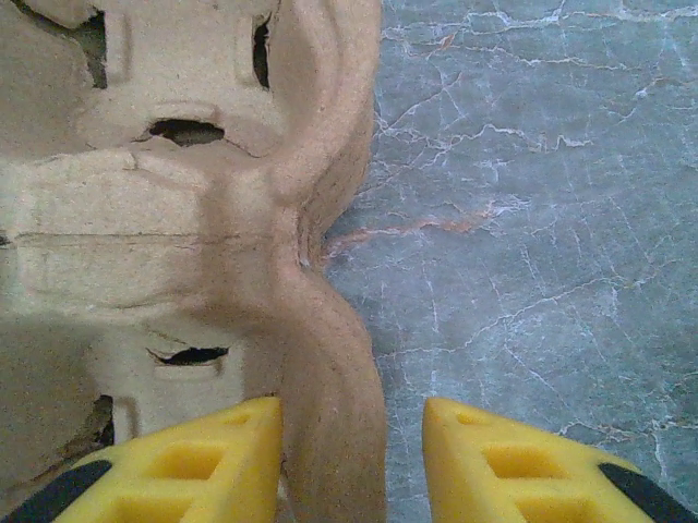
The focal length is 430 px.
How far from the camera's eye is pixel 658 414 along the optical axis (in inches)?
7.00

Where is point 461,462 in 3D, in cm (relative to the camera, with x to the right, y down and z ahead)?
(1.7, 3.2, 6.5)

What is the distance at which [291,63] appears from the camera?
9.9 centimetres

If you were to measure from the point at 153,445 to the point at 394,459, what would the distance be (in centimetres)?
12.5

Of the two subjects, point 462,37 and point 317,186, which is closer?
point 317,186

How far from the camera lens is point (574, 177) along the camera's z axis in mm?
192

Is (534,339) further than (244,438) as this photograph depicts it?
Yes

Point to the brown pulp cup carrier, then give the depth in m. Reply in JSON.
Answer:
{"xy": [164, 196], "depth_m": 0.081}

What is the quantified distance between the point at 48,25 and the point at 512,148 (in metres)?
0.173

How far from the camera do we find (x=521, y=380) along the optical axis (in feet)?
0.585

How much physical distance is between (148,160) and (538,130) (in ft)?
0.565

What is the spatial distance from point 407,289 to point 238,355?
8.5cm

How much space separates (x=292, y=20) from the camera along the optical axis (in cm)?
9.0

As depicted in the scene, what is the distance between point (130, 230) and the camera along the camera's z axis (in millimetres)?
80

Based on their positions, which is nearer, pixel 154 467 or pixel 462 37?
pixel 154 467

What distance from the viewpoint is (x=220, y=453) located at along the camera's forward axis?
69mm

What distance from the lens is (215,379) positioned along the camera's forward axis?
4.80 inches

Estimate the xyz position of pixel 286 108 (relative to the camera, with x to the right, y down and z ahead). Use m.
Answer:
(-0.018, -0.039, 0.112)
